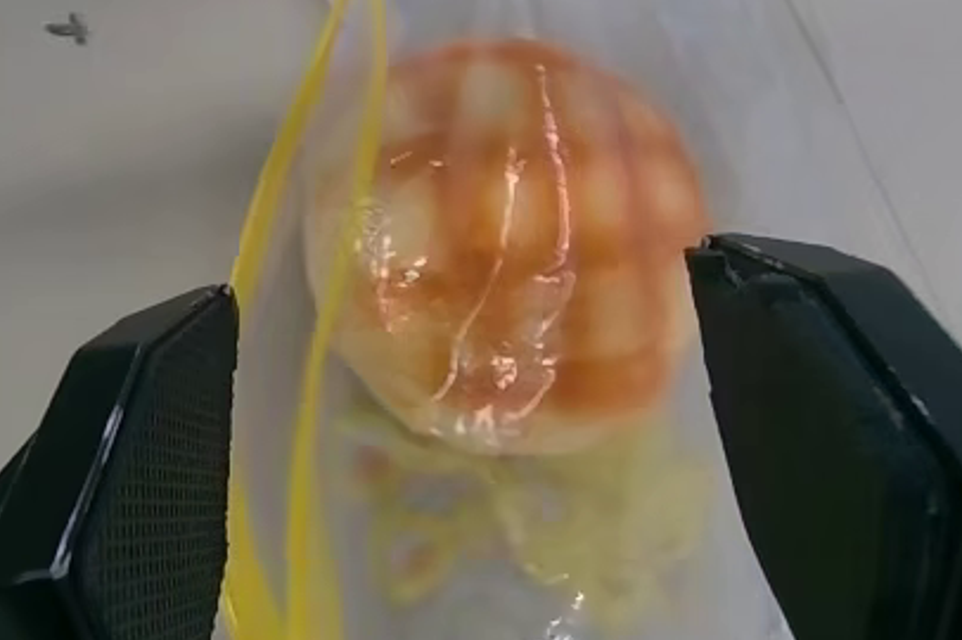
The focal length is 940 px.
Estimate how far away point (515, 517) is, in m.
0.19
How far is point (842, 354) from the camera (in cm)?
7.0
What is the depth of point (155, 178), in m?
0.19
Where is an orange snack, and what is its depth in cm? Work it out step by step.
Pixel: (520, 323)
Opposite edges: (490, 451), (570, 53)
Size in pixels = sqrt((570 - 490)^2 + (451 - 53)^2) = 406 px
True size ≈ 8.0 cm
Depth = focal length * true size / size in pixels = 940 * 8.0 / 406 = 18.5 cm
